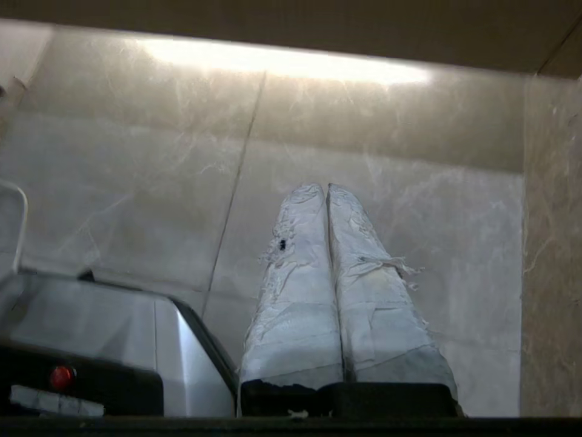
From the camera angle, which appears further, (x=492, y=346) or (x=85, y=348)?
(x=492, y=346)

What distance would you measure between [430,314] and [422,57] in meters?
0.406

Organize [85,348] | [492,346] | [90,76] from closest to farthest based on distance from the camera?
[85,348] < [492,346] < [90,76]

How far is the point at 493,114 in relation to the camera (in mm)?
748

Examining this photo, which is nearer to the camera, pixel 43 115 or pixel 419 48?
pixel 419 48

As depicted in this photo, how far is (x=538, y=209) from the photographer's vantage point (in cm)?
64.8

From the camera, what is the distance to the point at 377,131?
2.481 ft

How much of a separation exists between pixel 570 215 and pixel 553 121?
0.600 ft

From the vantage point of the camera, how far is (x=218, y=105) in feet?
2.650

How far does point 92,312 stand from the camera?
0.468 m

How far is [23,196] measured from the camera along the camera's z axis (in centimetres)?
78.6

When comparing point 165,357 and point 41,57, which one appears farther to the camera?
point 41,57

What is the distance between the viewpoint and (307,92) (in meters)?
0.796

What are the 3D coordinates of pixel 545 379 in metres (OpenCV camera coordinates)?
(0.358, 0.226, 0.545)

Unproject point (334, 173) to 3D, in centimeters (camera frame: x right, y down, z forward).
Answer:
(8.3, -8.4, 73.8)

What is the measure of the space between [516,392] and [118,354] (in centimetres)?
58.1

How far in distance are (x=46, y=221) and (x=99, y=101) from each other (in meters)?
0.276

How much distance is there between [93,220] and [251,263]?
325 mm

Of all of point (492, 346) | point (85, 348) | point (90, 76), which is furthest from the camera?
point (90, 76)

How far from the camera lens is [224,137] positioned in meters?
0.783

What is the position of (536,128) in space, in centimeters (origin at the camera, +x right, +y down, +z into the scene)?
(44.2, -16.0, 70.0)

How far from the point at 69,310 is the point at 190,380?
169 millimetres

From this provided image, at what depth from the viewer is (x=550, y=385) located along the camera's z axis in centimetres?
53.3
